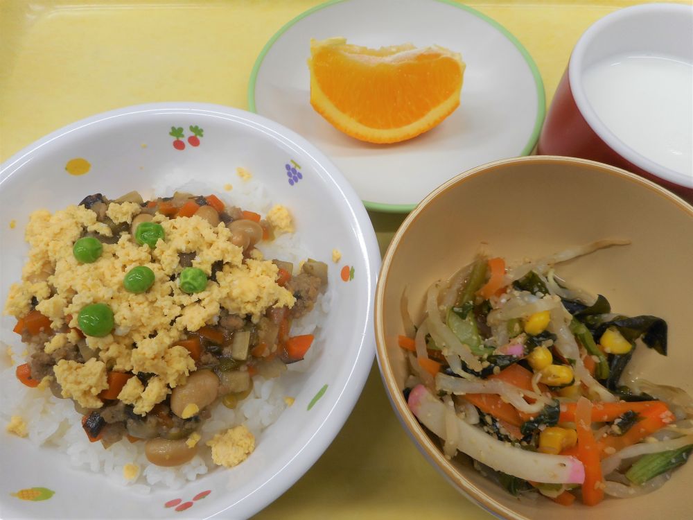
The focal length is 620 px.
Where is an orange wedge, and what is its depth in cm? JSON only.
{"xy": [384, 88], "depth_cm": 28.4}
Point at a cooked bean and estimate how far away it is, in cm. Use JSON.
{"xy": [168, 452], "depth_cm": 21.6}
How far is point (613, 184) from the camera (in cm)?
20.9
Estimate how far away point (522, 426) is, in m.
0.192
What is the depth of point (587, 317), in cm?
22.1
